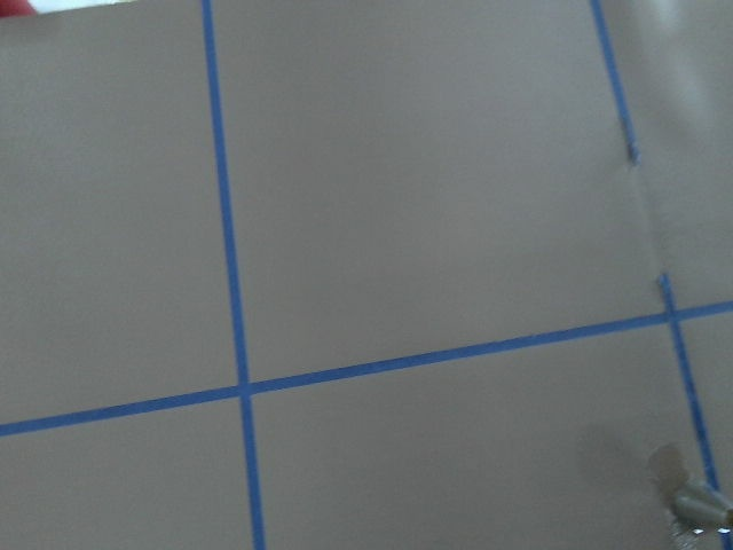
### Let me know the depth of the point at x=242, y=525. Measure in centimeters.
44.5

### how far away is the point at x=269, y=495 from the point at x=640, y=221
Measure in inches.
16.2

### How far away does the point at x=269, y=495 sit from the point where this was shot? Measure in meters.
0.449

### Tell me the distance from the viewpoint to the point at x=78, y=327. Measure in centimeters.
46.6

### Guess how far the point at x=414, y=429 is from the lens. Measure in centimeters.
46.0

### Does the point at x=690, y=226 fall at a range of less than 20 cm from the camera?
Nope.

